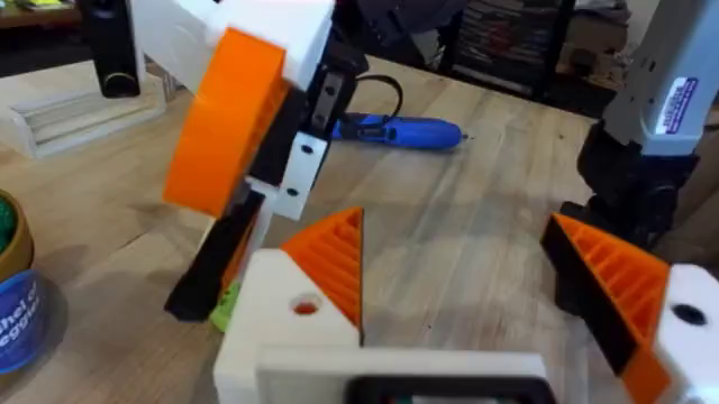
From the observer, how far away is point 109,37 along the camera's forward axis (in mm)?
272

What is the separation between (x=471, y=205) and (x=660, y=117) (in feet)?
0.753

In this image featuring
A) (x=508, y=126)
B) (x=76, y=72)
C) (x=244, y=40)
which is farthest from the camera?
(x=508, y=126)

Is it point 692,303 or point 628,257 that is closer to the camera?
point 692,303

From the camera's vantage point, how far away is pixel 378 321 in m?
0.351

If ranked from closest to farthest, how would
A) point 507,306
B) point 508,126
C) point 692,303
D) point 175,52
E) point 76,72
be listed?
point 692,303 → point 175,52 → point 507,306 → point 76,72 → point 508,126

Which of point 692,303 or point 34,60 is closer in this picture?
point 692,303

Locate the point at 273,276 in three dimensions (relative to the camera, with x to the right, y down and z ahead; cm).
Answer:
(-2.4, 2.1, 12.1)

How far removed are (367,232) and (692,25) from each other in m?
0.313

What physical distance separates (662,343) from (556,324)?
308mm

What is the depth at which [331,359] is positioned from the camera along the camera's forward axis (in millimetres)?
90

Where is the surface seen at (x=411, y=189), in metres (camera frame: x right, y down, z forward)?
(0.072, -0.022, 0.528)

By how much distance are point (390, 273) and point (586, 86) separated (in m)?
1.847

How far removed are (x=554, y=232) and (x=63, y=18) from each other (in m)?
1.578

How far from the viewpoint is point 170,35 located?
259mm

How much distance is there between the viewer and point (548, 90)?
1650 millimetres

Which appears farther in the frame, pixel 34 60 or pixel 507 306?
pixel 34 60

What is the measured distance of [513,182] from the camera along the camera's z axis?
1.904ft

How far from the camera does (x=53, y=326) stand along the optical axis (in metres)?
0.305

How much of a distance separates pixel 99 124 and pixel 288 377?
0.554 m

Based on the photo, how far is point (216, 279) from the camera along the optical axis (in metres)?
0.171

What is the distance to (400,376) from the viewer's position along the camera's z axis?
3.37 inches

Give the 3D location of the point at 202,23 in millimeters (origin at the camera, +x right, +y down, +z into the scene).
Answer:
(-90, -107, 239)
